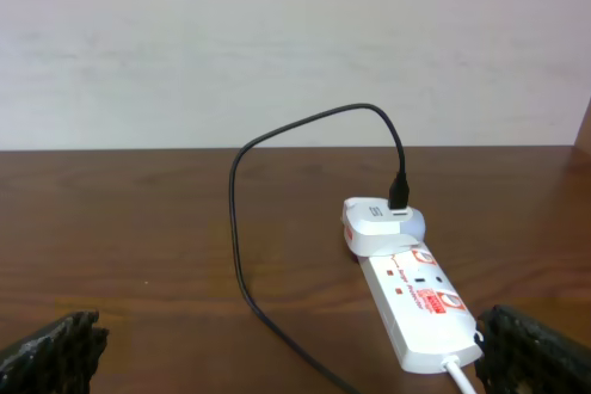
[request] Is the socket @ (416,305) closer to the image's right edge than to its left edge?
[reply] yes
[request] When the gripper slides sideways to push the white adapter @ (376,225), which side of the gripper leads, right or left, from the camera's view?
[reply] right
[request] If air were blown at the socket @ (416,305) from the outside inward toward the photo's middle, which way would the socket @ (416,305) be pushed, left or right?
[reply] left
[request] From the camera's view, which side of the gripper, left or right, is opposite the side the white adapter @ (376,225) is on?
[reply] left
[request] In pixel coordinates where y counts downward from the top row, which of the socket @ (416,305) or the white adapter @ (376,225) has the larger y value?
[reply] the socket
